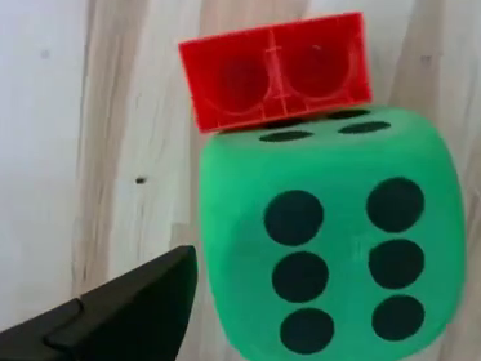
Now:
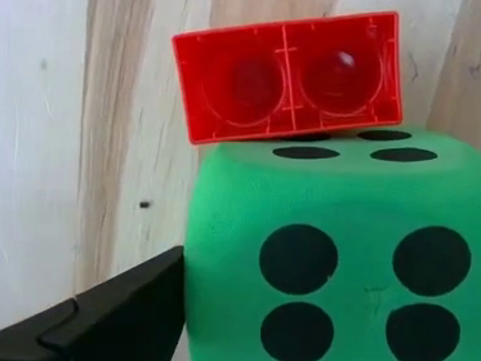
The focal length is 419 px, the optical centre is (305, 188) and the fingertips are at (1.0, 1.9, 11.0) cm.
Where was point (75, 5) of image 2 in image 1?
out of view
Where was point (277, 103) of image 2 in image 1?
[266, 93]
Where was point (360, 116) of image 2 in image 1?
[337, 98]
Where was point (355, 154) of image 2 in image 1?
[331, 130]
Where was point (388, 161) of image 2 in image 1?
[356, 133]
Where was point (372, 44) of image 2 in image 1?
[342, 40]
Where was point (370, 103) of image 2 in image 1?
[345, 87]
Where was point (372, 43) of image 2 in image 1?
[342, 39]
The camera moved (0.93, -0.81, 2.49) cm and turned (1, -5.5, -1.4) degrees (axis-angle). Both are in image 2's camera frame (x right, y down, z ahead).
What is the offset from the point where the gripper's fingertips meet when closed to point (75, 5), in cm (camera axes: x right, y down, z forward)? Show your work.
In image 1: out of view, so can't triangulate
Depth ≈ 14.5 cm
Right of the camera ≈ -8.1 cm
Down from the camera ≈ -6.4 cm
Offset = (right, down, depth) - fingertips = (-8.1, -6.4, 14.5) - (1.0, 1.9, 11.0) = (-9.1, -8.3, 3.5) cm
If I closed now, would that point be between the fingertips? no
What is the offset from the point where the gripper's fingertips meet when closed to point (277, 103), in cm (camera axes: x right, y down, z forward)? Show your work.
In image 1: (266, 93)
Lens distortion: small
Without the rotation = (266, 93) rotated by (-1, 5.5, 1.4) degrees = (309, 101)
Parallax in x = 309 - 277 = 32 px
Pixels from centre = 309 - 305 = 4 px
Depth = (focal length * move right - pixels from centre * move ahead) / parallax = (419 * 0.93 - 4 * 2.49) / 32 = (389.67 - 9.96) / 32 = 379.71 / 32 = 11.9 cm
Right of the camera = (x - centre x) * depth / focal length = (277 - 305) * 11.9 / 419 = -0.8 cm
Down from the camera = (y - centre y) * depth / focal length = (103 - 188) * 11.9 / 419 = -2.4 cm
Offset = (right, down, depth) - fingertips = (-0.8, -2.4, 11.9) - (1.0, 1.9, 11.0) = (-1.8, -4.3, 0.9) cm
If I closed now, would that point be between the fingertips? no
